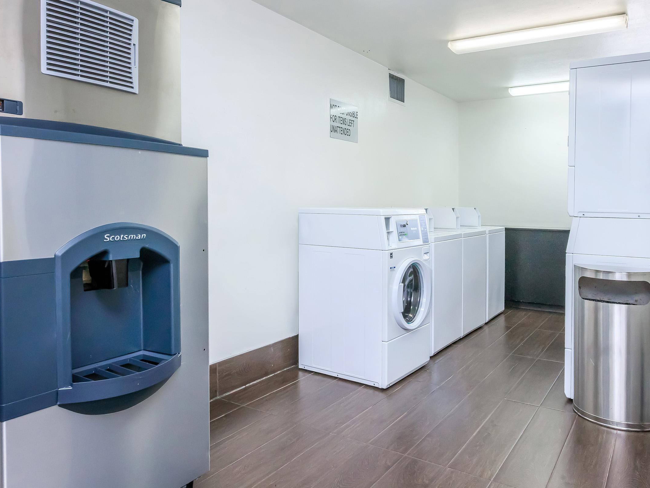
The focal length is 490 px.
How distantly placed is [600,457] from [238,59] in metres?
2.83

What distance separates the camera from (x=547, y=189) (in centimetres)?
569

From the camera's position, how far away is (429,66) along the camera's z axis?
4520 mm

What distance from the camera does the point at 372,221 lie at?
9.79ft

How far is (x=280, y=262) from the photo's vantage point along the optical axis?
3.32 meters

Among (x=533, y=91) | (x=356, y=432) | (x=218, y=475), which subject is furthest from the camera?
(x=533, y=91)

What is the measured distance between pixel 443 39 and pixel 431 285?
6.26 feet

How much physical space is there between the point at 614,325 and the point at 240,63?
2.53 meters

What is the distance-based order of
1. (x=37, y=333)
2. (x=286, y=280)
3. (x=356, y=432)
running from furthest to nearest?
(x=286, y=280), (x=356, y=432), (x=37, y=333)

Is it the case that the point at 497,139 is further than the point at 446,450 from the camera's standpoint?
Yes

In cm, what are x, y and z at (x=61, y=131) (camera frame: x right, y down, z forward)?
(-74, -32, 140)

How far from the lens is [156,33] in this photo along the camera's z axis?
1920mm

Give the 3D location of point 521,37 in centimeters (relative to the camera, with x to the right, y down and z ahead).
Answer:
(146, -153, 357)

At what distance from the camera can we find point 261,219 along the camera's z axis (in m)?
3.15

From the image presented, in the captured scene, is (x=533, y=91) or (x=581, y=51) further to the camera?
(x=533, y=91)

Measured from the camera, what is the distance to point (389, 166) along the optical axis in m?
4.65

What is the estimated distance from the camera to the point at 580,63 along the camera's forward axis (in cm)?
271

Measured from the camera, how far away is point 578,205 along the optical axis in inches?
110

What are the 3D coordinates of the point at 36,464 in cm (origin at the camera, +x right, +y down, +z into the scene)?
(-80, 61, 137)

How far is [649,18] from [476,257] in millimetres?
2137

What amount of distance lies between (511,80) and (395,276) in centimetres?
316

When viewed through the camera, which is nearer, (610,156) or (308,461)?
(308,461)

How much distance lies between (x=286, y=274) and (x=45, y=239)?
6.83ft
